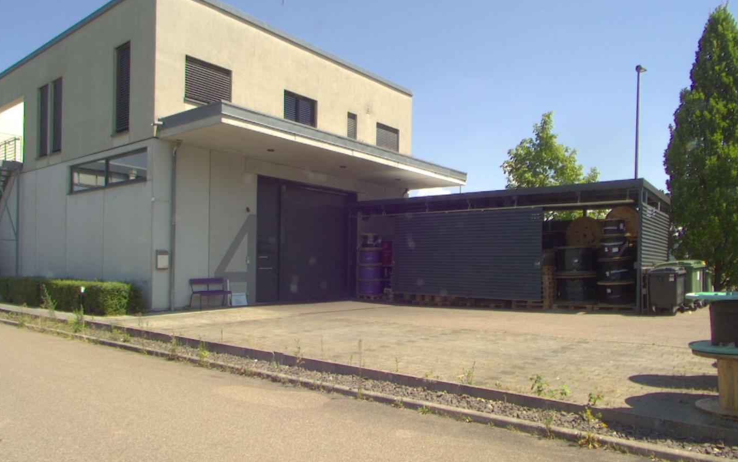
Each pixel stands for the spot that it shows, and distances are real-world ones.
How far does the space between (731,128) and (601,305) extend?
23.2 feet

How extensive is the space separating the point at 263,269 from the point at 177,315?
466cm

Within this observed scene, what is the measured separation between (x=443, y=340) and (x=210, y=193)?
9.43 meters

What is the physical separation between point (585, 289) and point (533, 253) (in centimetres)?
180

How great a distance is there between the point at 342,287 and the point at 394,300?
2.34 metres

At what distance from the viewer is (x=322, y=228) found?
808 inches

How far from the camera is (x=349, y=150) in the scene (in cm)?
1667

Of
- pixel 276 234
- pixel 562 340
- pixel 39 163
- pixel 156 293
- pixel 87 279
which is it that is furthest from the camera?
pixel 39 163

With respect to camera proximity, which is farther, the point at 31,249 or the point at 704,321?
the point at 31,249

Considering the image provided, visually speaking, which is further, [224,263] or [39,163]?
[39,163]

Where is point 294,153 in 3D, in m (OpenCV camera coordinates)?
(-2.31, -2.31, 16.43)

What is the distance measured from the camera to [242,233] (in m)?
17.1

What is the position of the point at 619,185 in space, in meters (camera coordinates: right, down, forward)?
(6.90, -1.19, 14.59)

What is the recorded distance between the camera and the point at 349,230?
21.3m

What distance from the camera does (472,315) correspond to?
47.3 feet

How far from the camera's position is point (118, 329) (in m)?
11.1

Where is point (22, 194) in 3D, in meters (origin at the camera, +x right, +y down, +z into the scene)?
(-14.09, -1.42, 21.40)

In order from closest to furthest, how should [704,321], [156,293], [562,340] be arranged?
[562,340]
[704,321]
[156,293]

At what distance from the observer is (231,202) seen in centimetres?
1677

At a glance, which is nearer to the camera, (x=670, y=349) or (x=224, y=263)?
(x=670, y=349)

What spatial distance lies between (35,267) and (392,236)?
14.4 metres

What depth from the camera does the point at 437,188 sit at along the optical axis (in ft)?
76.3

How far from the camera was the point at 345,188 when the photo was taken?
826 inches
